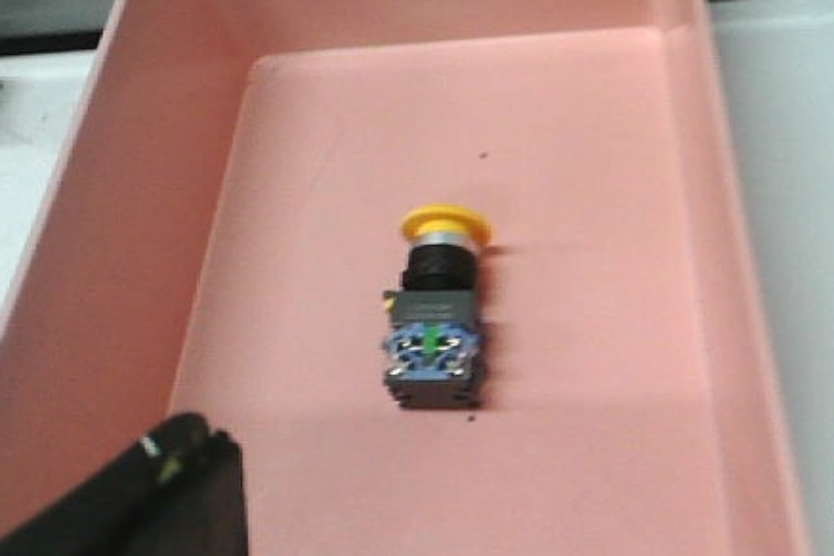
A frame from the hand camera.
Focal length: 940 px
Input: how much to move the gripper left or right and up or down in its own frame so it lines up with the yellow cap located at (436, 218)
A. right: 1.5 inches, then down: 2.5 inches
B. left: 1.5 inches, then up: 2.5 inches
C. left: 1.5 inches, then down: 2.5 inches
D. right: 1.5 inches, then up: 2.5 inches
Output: C. left: 1.5 inches, then down: 2.5 inches
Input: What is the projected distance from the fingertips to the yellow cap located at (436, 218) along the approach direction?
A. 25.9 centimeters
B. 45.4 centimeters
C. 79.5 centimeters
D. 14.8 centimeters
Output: A. 25.9 centimeters
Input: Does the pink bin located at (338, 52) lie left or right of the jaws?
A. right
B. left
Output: B. left
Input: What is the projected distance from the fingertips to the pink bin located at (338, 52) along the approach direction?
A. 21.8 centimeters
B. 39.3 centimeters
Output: B. 39.3 centimeters
